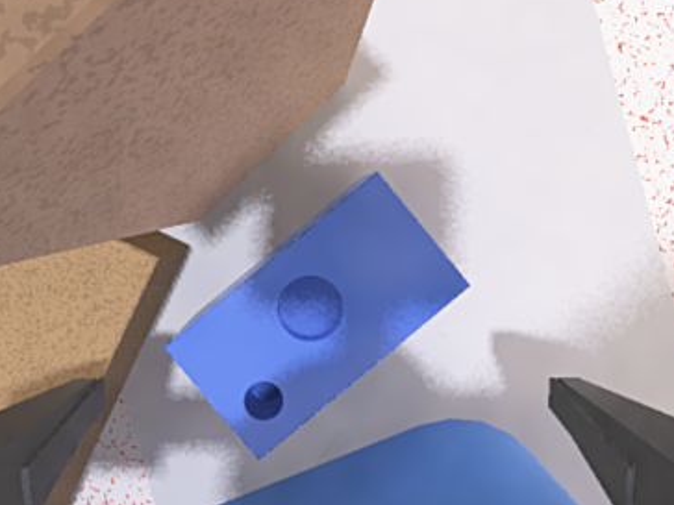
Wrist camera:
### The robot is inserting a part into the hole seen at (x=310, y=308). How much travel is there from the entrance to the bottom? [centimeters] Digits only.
0.8

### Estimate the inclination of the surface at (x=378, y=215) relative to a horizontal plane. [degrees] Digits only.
0

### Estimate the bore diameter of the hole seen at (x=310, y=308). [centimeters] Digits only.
1.9

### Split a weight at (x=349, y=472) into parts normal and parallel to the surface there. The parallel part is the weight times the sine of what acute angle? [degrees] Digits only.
90

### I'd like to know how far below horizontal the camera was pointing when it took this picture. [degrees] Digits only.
84

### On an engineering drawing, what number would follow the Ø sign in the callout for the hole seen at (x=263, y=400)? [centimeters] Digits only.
1.2

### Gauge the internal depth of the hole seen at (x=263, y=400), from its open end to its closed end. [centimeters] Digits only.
1.8

